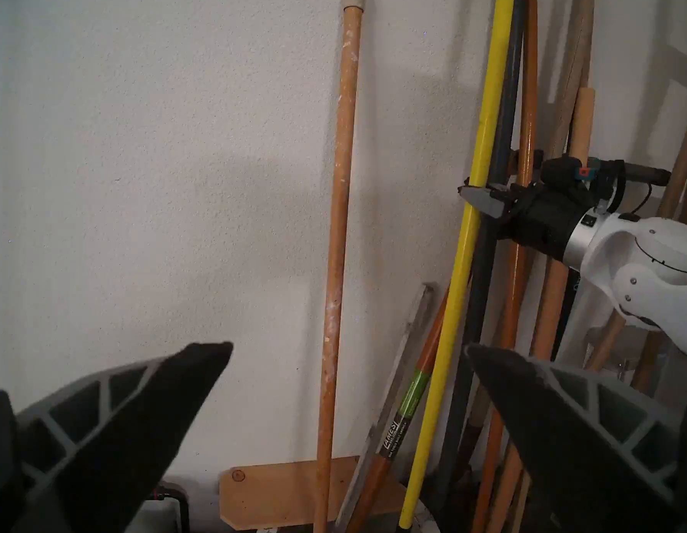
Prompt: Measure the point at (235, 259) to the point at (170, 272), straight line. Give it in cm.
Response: 10.4 centimeters

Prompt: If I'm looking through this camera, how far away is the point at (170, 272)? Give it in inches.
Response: 22.8 inches

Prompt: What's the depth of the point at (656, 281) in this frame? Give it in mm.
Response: 298 millimeters

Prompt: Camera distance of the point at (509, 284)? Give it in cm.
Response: 58.9 centimeters

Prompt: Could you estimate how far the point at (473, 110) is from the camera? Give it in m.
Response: 0.596 meters

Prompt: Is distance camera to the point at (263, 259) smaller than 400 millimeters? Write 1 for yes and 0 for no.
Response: 0

